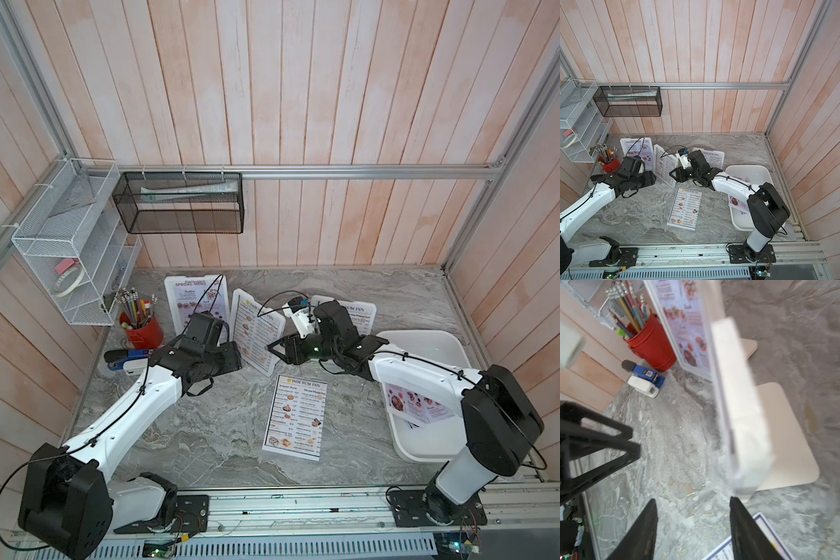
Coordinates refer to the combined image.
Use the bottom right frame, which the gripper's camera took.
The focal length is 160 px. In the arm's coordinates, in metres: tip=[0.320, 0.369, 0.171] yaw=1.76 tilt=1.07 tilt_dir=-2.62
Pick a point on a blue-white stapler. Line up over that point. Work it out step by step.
Blue-white stapler: pixel (647, 376)
Spot straight below the gripper: (758, 511)
Offset right in the image ≈ -0.223 m
Offset up in the image ≈ 0.292 m
Image right, in the arm's axes = (cos(yaw), sin(yaw)) = (cos(1.76), sin(1.76)) = (-0.188, 0.982)
Image up, in the arm's axes = (-sin(yaw), cos(yaw)) = (-0.982, -0.188)
Move = offset right × image right + offset up × image up = -0.223 × (-0.188, 0.982) + 0.292 × (-0.982, -0.188) = (-0.245, -0.274) m
Goal = tip + move = (0.320, 0.369) + (-0.245, -0.274) = (0.075, 0.095) m
Distance to move = √((-0.245)² + (-0.274)²) = 0.368 m
Lined up before the move (within 0.02 m)? 0.368 ≥ 0.02, so no
